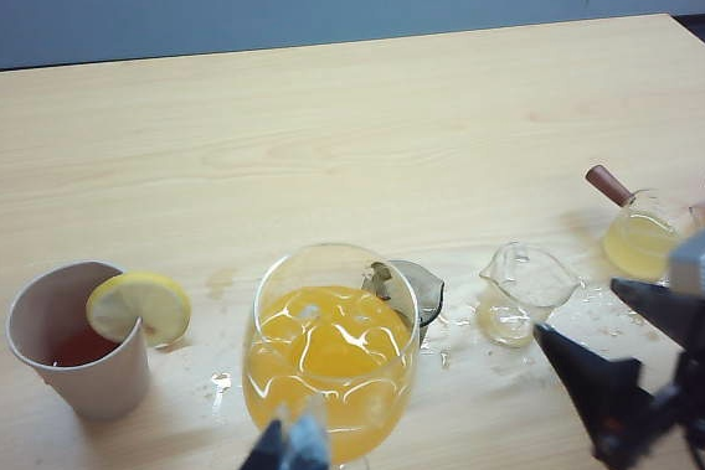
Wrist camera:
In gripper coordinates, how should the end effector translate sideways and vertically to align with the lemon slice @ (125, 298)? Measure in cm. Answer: Left 11.8 cm, then down 11.9 cm.
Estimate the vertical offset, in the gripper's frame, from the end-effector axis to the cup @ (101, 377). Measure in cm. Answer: Down 15.9 cm.
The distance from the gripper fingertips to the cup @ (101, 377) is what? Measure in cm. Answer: Around 27.0 cm.
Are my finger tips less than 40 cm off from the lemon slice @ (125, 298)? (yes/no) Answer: Yes.
